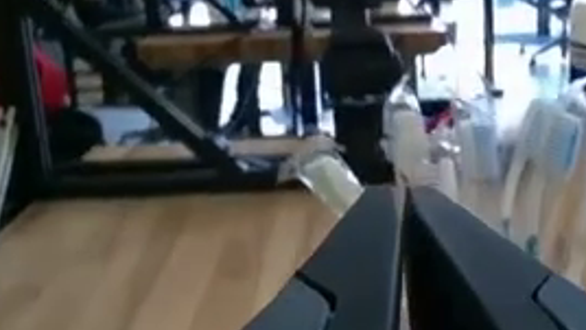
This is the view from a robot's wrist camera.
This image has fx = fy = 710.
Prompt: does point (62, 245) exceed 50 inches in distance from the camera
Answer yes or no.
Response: no

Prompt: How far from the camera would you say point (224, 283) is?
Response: 23.2 inches

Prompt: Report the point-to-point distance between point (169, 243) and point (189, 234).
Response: 0.9 inches

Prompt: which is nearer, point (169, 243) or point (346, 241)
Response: point (346, 241)

